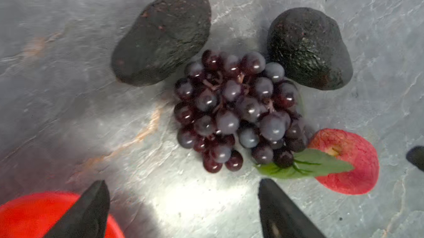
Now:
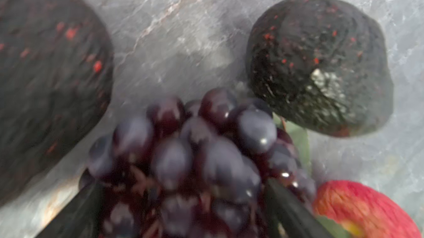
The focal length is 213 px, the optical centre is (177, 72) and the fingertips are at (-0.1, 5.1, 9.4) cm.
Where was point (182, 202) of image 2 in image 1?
[235, 83]
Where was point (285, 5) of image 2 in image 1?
[287, 11]
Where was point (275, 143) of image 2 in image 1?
[284, 79]
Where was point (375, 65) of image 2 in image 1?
[333, 38]
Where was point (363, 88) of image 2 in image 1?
[327, 48]
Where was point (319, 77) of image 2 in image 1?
[305, 41]
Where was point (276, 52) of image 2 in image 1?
[283, 32]
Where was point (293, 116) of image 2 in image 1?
[294, 68]
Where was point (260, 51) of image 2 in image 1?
[275, 33]
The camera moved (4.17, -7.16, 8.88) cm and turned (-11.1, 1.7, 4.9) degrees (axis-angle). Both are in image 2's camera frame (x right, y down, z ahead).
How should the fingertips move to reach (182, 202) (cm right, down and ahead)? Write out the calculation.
In image 1: (235, 83)
Lens distortion: small
Without the rotation = (235, 83) rotated by (11.1, -1.7, -4.9) degrees = (228, 37)
Disparity in y = 37 - 202 = -165 px
Pixels from centre = 37 - 72 = -35 px
Depth = (focal length × move down - pixels from centre × move ahead) / disparity = (213 × (-7.16) - (-35) × 8.88) / (-165) = (-1525.08 - (-310.8)) / (-165) = -1214.28 / (-165) = 7.4 cm
Right of the camera ≈ 0.2 cm
Down from the camera ≈ 4.2 cm
From the fingertips = (right, down, depth) - fingertips = (0.2, 4.2, 7.4) - (-0.1, 5.1, 9.4) = (0.3, -0.9, -2.0) cm
Between the fingers? maybe
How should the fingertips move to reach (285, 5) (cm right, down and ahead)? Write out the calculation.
In image 1: (287, 11)
Lens distortion: small, but non-square pixels can throw off triangulation
Depth by eye ≈ 9.5 cm
Right of the camera ≈ 4.8 cm
Down from the camera ≈ -2.8 cm
From the fingertips = (right, down, depth) - fingertips = (4.8, -2.8, 9.5) - (-0.1, 5.1, 9.4) = (4.9, -7.9, 0.1) cm
Between the fingers? no
